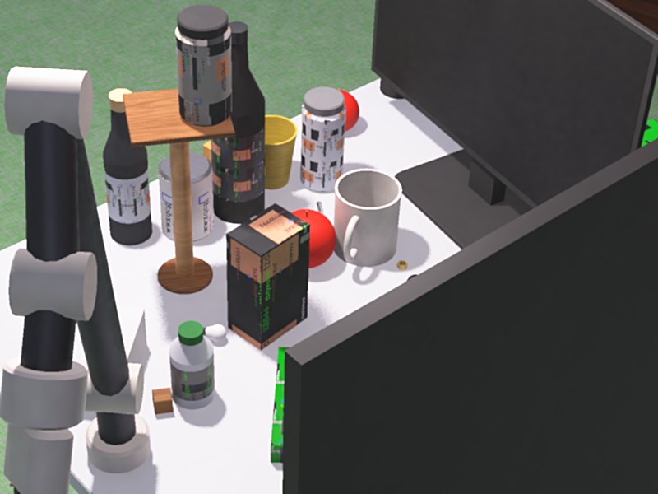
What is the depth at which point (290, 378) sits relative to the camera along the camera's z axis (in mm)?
1019

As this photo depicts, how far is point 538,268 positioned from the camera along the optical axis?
3.846 feet

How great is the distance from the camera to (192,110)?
5.291ft

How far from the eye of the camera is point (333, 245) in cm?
182.2

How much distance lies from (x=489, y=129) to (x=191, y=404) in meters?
0.585

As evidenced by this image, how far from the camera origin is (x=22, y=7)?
3.814m

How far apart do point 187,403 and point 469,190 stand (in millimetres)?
586

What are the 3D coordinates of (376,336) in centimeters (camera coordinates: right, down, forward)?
(3.7, 7.0, 104.7)

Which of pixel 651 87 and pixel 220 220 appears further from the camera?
pixel 220 220

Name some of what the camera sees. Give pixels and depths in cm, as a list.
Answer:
- block (162,400): 161.4 cm
- cup (279,151): 192.9 cm

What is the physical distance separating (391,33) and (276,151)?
267 mm

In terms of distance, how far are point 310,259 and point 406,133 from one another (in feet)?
1.271

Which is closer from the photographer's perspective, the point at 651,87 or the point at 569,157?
the point at 651,87

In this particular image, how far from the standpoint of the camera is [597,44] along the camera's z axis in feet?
5.304

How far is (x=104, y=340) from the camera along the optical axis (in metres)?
1.393

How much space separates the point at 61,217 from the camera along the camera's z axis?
110.4 centimetres

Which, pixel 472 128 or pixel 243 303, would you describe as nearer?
pixel 243 303

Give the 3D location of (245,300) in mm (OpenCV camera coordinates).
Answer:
(-105, 67, 1687)
